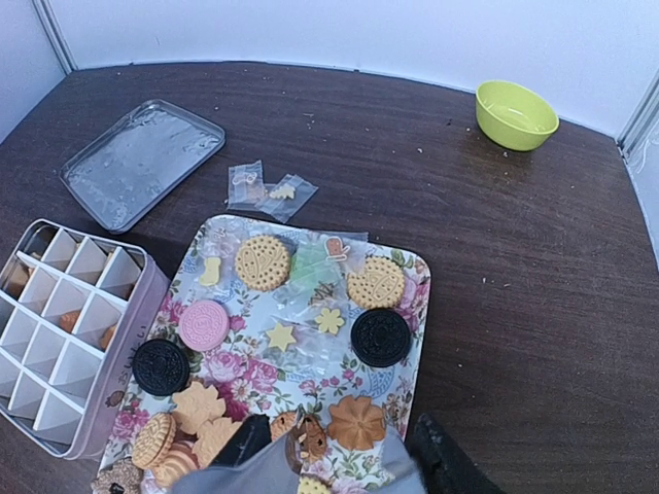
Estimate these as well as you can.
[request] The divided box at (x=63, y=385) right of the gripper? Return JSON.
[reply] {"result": false}
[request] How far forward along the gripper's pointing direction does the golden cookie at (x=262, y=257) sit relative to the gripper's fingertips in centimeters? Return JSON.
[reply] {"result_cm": 19.6}
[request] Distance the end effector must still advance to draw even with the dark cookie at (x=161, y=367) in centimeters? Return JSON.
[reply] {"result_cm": 11.3}
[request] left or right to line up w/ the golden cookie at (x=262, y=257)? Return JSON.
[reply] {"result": "left"}
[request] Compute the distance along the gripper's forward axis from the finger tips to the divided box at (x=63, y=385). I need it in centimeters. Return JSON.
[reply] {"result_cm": 7.7}
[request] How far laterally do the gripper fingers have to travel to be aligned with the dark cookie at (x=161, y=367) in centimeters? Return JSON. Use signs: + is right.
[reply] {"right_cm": -13.5}
